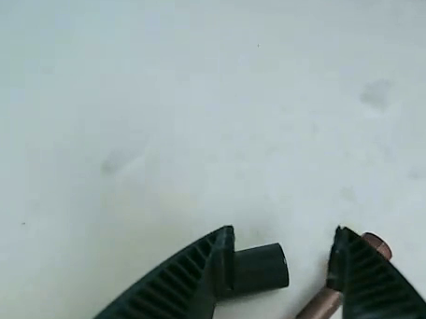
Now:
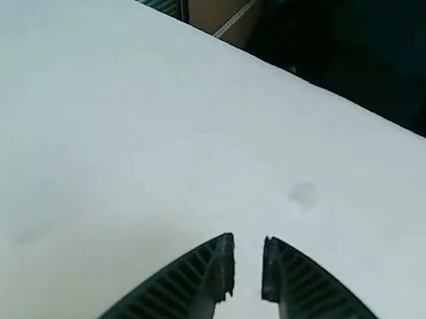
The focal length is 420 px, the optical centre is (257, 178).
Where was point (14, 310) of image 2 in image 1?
[113, 231]
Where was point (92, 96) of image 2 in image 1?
[151, 34]
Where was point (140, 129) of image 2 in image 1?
[201, 59]
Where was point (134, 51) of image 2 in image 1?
out of view
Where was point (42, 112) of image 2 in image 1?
[107, 54]
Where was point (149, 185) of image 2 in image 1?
[218, 111]
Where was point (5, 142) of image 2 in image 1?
[78, 85]
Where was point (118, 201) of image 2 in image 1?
[191, 128]
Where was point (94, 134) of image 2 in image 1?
[159, 69]
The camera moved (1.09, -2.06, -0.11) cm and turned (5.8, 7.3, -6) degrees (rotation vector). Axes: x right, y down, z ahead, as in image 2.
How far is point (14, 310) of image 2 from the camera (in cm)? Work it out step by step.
Match in image 1: (113, 231)
Lens distortion: small
With the camera's turn undone = (113, 231) rotated by (-5.8, -7.3, 6) degrees = (40, 260)
Shift in y = 260 − 310 = -50 px
Pixels from centre = 260 − 178 = 82 px
Depth = (focal length × move down − pixels from centre × move ahead) / shift = (420 × (-2.06) − 82 × (-0.11)) / (-50) = (-865.2 − (-9.02)) / (-50) = -856.18 / (-50) = 17.1 cm
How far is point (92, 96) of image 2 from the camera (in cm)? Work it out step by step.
Match in image 1: (151, 34)
Lens distortion: small
With the camera's turn undone = (151, 34) rotated by (-5.8, -7.3, 6) degrees = (110, 62)
Shift in y = 62 − 96 = -34 px
Pixels from centre = 62 − 178 = -116 px
Depth = (focal length × move down − pixels from centre × move ahead) / shift = (420 × (-2.06) − (-116) × (-0.11)) / (-34) = (-865.2 − 12.76) / (-34) = -877.96 / (-34) = 25.8 cm
